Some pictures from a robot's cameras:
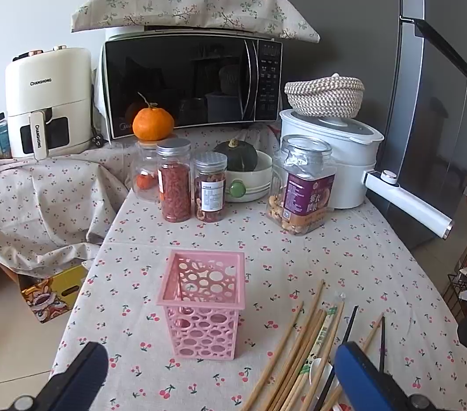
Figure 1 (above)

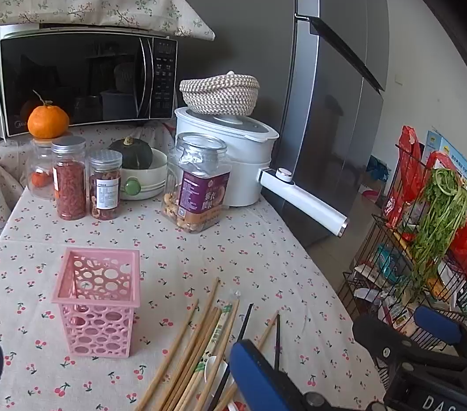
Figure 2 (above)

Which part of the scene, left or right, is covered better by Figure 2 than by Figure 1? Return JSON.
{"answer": "right"}
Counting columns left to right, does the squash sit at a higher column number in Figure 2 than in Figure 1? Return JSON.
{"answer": "no"}
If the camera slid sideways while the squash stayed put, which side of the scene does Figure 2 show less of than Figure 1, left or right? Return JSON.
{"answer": "left"}
